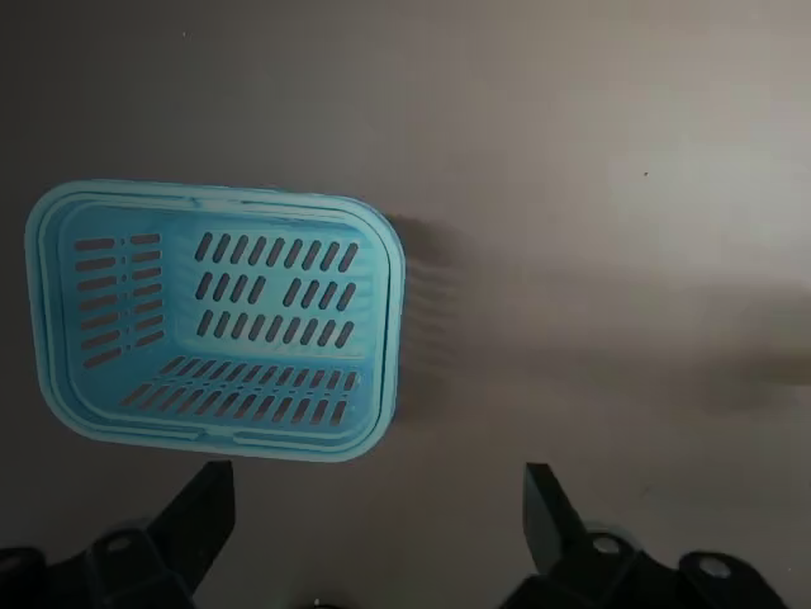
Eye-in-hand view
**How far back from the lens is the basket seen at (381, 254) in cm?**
40.4

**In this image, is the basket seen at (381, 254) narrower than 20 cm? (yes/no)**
no

